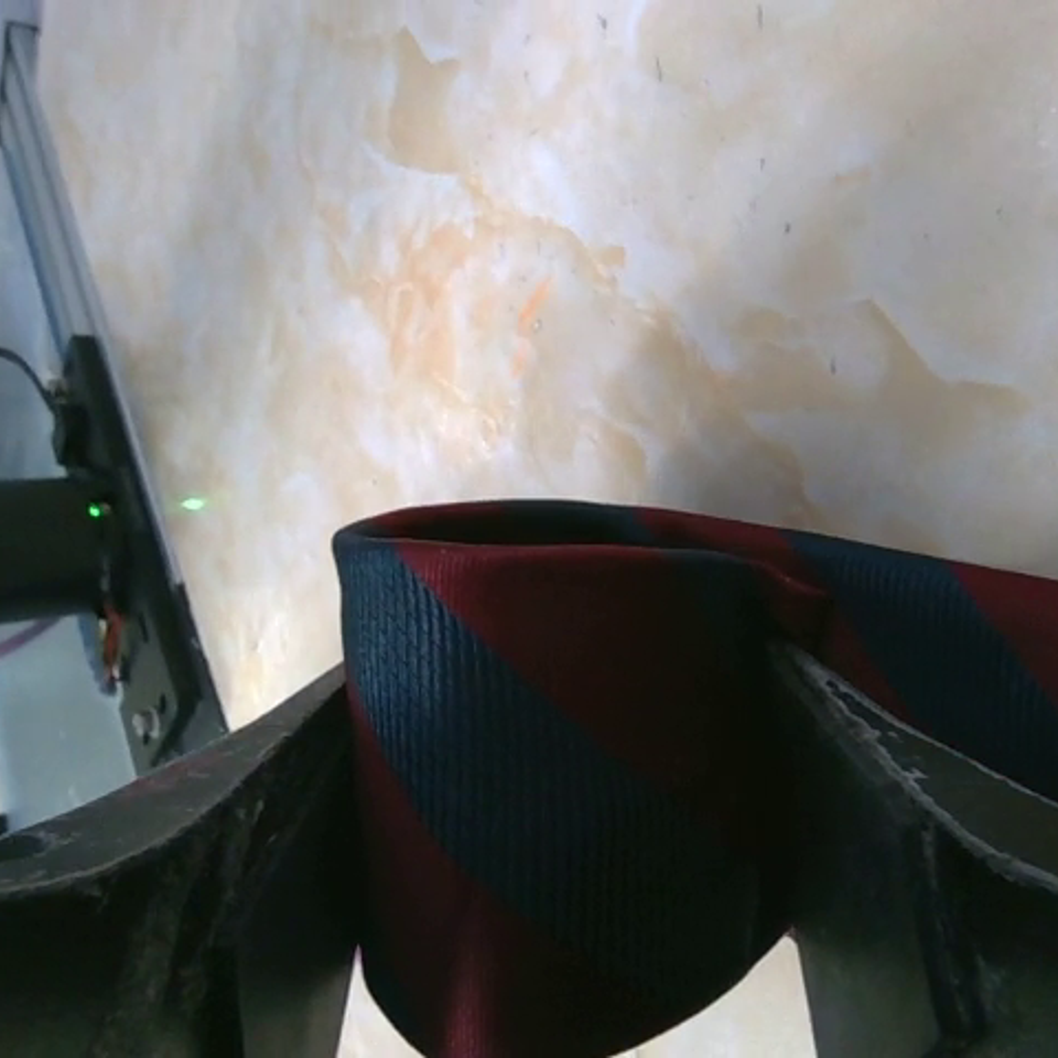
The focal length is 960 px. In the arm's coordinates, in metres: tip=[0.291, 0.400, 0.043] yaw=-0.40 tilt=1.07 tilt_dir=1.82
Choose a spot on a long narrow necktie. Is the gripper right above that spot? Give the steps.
Long narrow necktie: pixel (563, 627)
Where the gripper would land: (705, 640)
Offset right in the picture ≈ 0.028 m (measured parallel to the ground, though from here the point appears left of the landing spot)
Offset up in the picture ≈ 0.014 m
Picture right, in the arm's axes = (cos(yaw), sin(yaw)) = (cos(-0.40), sin(-0.40)) = (0.921, -0.389)
Picture up, in the arm's axes = (-sin(yaw), cos(yaw)) = (0.389, 0.921)
Move = offset right · picture right + offset up · picture up = 0.028 · (0.921, -0.389) + 0.014 · (0.389, 0.921) = (0.031, 0.002) m
Goal = tip + move = (0.291, 0.400) + (0.031, 0.002) = (0.322, 0.402) m
Distance to move = √(0.031² + 0.002²) = 0.031 m
Lined up (within 0.02 m)? 0.031 ≥ 0.02, so no
